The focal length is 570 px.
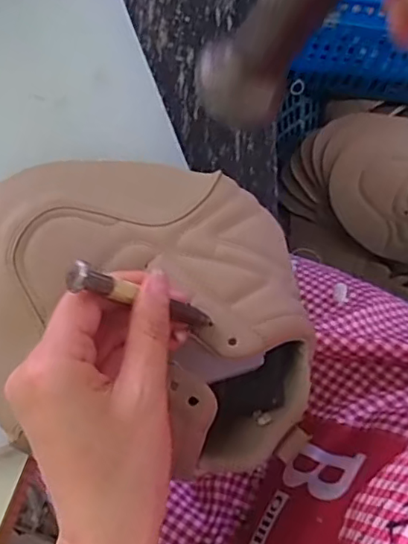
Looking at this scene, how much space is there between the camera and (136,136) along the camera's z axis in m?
0.331

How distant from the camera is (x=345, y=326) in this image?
51.5 centimetres

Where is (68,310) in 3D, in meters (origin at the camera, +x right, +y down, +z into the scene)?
(-0.056, 0.016, 0.227)

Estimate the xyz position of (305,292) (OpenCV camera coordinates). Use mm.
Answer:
(94, 21, 570)

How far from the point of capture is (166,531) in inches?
17.27

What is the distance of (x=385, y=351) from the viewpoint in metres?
0.483

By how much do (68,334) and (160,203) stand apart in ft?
0.356

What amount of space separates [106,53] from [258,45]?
0.641 feet

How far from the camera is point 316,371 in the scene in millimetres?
519

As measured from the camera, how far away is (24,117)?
32.7 centimetres

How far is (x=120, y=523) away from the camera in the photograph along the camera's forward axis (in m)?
0.211

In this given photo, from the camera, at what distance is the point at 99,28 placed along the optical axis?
13.99 inches

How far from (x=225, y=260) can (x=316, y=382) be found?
250 mm

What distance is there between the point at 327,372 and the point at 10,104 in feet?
1.131

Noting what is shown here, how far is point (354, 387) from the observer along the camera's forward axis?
1.650 ft

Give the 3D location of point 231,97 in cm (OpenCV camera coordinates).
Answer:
(0.8, -5.9, 20.0)

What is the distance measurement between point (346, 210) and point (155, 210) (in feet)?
1.779
